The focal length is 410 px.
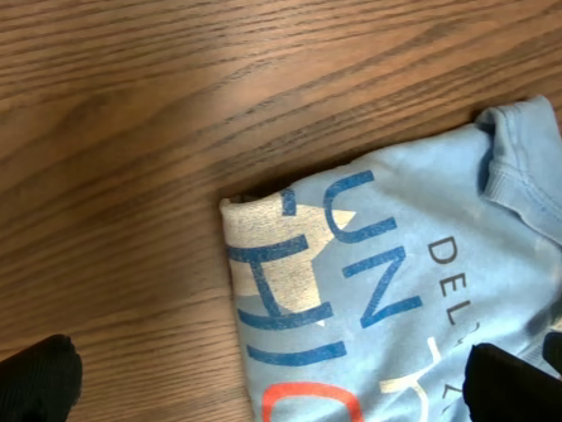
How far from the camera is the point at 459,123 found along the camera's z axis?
0.239 metres

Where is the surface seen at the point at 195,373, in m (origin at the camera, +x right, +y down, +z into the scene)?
(-0.054, 0.102, 0.256)

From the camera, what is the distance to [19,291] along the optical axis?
8.70 inches

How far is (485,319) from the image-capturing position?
0.693 feet

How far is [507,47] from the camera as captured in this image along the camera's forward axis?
0.230 metres

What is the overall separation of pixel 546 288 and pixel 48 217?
26.6 centimetres

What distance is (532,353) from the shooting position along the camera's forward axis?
0.231m

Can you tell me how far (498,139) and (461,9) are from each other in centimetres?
7.2

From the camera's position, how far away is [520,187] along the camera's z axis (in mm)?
215

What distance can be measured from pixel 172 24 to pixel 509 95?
19.1 cm

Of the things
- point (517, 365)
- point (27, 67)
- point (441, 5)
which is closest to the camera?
point (517, 365)

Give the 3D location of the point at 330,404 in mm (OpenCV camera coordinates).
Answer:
(25, 98, 207)

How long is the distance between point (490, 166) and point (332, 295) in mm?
110

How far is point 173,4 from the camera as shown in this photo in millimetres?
194

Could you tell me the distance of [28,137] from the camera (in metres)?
0.200

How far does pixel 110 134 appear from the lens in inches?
8.11

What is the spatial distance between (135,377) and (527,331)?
228 millimetres

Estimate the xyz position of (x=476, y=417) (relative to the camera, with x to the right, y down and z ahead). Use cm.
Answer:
(4.4, 4.6, 9.1)

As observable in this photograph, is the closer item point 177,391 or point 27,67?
point 27,67

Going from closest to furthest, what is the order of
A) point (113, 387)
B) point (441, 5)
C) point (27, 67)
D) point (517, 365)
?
point (517, 365) → point (27, 67) → point (441, 5) → point (113, 387)

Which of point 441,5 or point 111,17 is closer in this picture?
point 111,17

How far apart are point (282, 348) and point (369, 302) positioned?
4.8 centimetres

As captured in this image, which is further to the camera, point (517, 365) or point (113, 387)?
point (113, 387)
